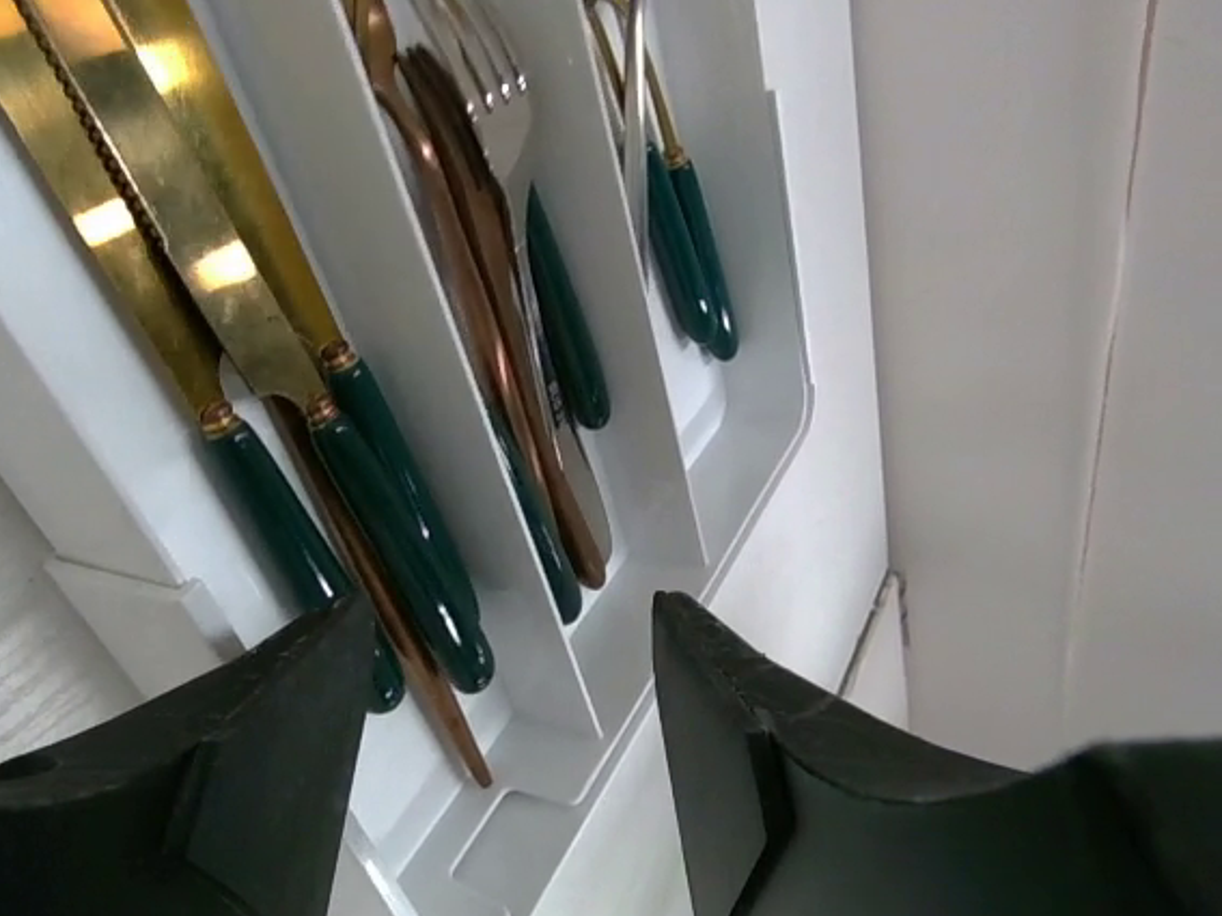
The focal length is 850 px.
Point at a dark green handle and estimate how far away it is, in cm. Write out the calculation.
Position in the image: (580, 373)
Endpoints: (528, 218), (597, 427)
Span in pixels = √((597 - 528)² + (427 - 218)²) = 220 px
True span ≈ 6.7 cm
Distance from the camera = focal length × true span / span in pixels = 850 × 6.7 / 220 = 25.9 cm
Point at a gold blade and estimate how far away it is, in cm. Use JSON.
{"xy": [87, 179], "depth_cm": 13.9}
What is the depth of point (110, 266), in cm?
14.4
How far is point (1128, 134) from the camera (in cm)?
44.7
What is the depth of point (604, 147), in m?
0.219
